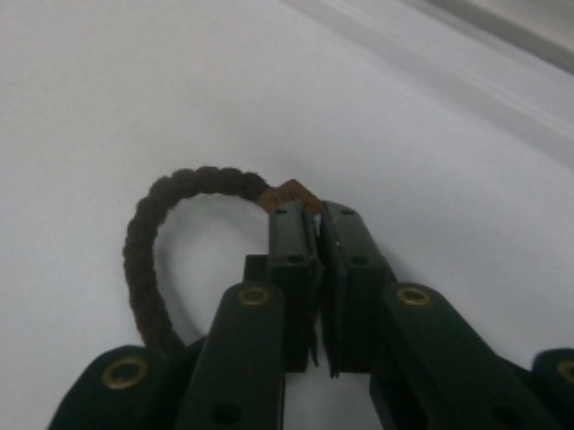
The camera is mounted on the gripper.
Prompt: Please estimate how far the small brown tag at pixel (293, 194) lies from pixel (70, 318). Give it in cm.
Response: 7.8 centimetres

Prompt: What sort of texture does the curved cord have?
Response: It has a bumpy, twisted, rope-like texture.

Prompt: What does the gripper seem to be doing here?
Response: It seems to be grasping or handling a brown looped cord near its tag.

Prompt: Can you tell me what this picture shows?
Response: A dark gripper with brass-coloured rings at its joints is over a white surface, with its fingertips at a looped dark brown cord that has a brown tag on it.

